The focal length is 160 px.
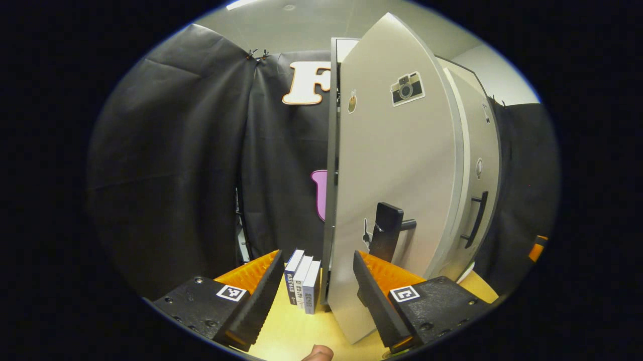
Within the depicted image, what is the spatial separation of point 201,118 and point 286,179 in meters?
0.473

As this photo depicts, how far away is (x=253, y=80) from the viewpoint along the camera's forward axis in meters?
0.612

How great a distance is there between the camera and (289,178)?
0.721 metres

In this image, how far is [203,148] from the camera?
425mm

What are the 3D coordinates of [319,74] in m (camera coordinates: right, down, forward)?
(-0.007, -0.585, 0.600)

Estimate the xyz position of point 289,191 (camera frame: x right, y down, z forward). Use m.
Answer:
(-0.146, 0.045, 0.731)

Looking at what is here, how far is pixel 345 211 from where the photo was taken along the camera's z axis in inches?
11.57

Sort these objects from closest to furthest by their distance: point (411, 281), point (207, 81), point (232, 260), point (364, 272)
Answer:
1. point (411, 281)
2. point (364, 272)
3. point (207, 81)
4. point (232, 260)

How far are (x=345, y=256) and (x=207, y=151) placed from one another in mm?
550

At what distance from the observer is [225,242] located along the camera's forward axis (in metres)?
0.552

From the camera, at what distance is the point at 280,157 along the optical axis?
703mm

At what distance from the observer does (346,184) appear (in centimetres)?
29.1

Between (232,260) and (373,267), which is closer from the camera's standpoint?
(373,267)

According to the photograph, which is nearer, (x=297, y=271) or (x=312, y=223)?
(x=297, y=271)

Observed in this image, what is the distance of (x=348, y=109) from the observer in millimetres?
273

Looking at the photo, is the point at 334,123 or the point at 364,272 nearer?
the point at 364,272

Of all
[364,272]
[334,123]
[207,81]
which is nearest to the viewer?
[364,272]

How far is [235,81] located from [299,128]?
0.402 metres

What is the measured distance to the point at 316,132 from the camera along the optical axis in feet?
2.191

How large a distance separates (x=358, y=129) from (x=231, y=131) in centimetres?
54.4

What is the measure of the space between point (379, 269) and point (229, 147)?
661 millimetres

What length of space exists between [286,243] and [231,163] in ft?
1.712

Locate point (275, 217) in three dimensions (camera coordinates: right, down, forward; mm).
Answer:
(-223, 193, 747)
